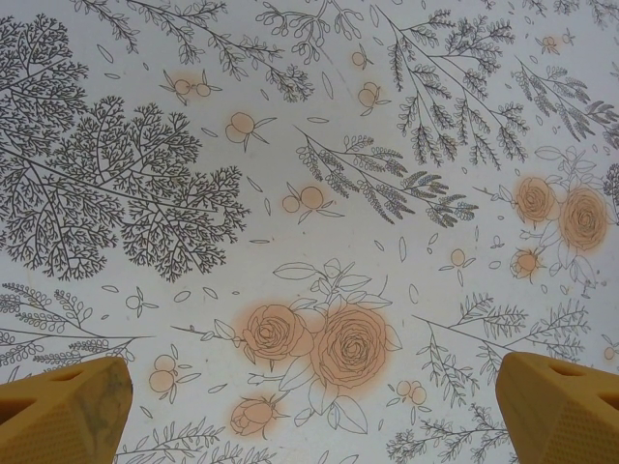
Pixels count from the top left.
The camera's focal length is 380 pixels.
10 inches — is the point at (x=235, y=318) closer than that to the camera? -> yep
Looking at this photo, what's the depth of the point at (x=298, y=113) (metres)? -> The point at (x=298, y=113) sits about 0.19 metres away.
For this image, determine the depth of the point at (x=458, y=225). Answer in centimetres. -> 21 centimetres.
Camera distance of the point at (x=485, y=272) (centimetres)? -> 22 centimetres.
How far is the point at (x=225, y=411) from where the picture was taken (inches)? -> I'd say 7 inches.
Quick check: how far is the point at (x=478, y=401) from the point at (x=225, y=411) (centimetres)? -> I get 14 centimetres.
